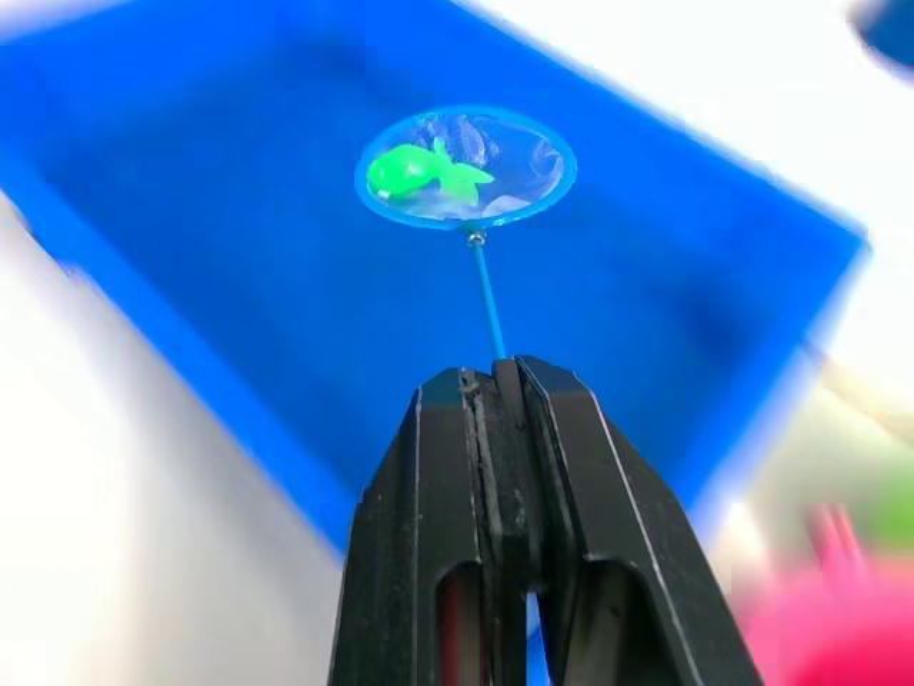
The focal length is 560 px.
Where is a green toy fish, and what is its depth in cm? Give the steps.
Location: (407, 167)
Endpoints: (371, 166), (490, 174)
Size in the image = sqrt((490 - 371)^2 + (174 - 166)^2) = 119 px
Actual size: about 4.6 cm
Distance from the camera = focal length * actual size / size in the image = 560 * 4.6 / 119 = 21.6 cm
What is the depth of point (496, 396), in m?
0.08
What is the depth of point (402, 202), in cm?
19.8
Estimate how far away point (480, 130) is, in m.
0.23
